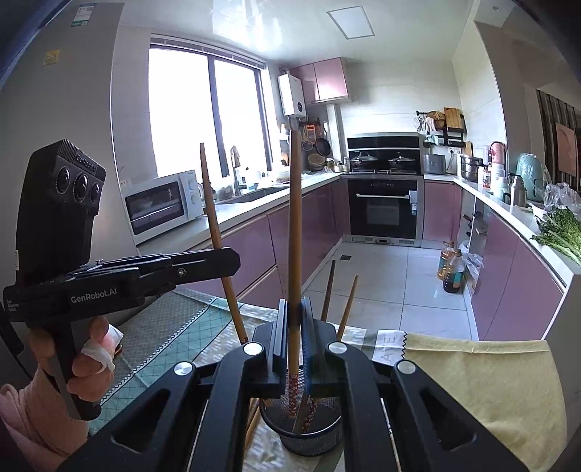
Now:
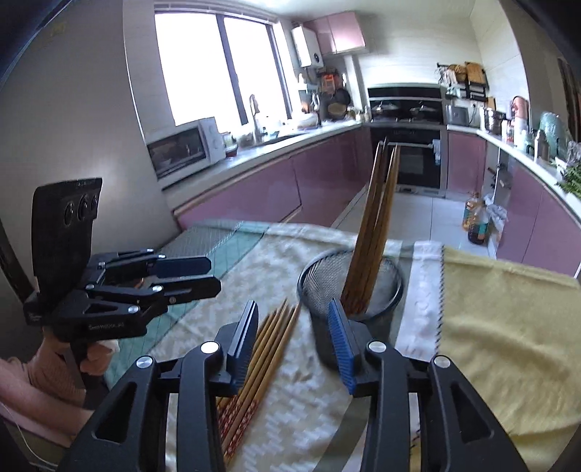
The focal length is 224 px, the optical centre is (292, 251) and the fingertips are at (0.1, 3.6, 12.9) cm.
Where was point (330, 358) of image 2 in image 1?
[290, 447]
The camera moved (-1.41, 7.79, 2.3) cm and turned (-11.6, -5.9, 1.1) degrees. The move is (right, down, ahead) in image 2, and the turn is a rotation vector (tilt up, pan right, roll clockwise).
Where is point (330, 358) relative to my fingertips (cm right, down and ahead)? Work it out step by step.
Same point in image 1: (290, 447)
Lens distortion: too large to triangulate
Depth by eye ≈ 20.1 cm
Right of the camera ≈ 3.8 cm
Down from the camera ≈ 10.7 cm
Offset = (right, down, depth) − fingertips = (3.8, 10.7, 20.1) − (0.1, 3.6, 12.9) = (3.7, 7.1, 7.2) cm
Between the fingers? no
